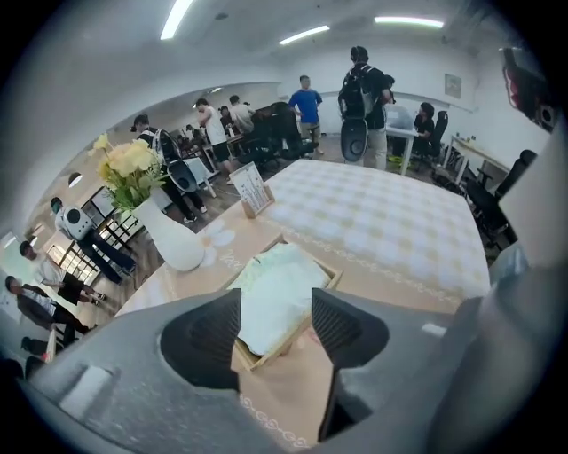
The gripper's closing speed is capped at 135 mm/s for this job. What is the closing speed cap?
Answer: 135 mm/s
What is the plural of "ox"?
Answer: Oxen
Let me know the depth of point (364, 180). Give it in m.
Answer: 0.434 meters.
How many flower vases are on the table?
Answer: Just one
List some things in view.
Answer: Vase, flowers, tray, sign, tablecloth, people, chairs
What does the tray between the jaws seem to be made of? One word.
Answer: Wood
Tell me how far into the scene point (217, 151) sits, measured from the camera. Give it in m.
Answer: 2.238 meters.
